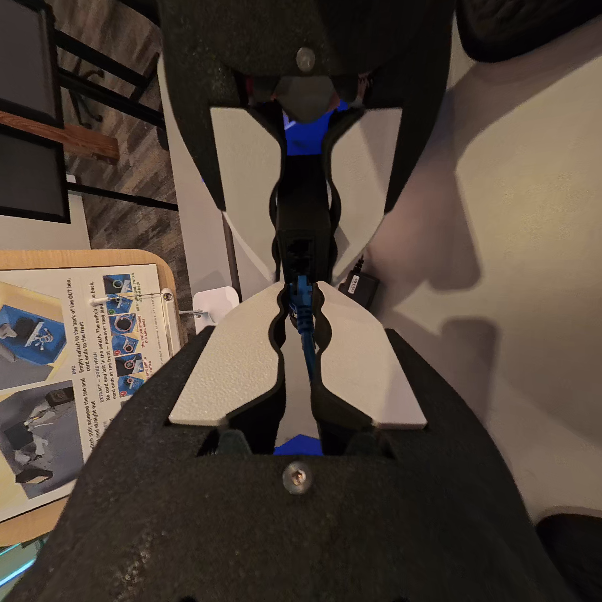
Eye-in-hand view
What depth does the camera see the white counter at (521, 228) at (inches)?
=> 9.3 inches
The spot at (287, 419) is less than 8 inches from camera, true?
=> nope
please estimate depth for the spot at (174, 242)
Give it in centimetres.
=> 199.9 centimetres
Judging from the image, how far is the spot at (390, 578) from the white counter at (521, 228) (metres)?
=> 0.296 metres
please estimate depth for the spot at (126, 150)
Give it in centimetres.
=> 237.4 centimetres
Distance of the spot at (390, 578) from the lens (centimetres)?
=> 3.8 centimetres
